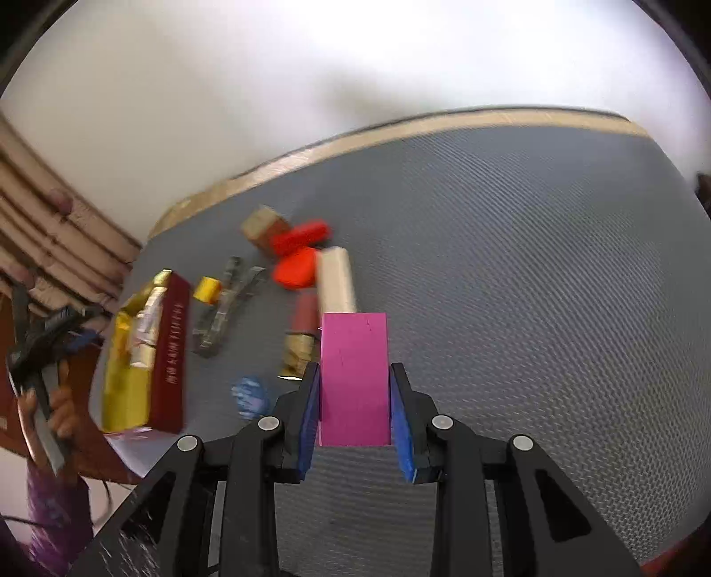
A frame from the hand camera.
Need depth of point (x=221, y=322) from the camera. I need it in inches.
That's 12.4 inches.

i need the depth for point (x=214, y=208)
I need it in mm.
489 millimetres or so.

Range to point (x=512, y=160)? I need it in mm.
The camera is 271 millimetres from point (x=512, y=160).

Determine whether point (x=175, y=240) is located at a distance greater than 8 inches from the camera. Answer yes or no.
Yes.

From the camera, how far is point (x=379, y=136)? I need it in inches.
That's 15.2 inches.

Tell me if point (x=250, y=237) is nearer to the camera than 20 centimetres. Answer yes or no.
No.

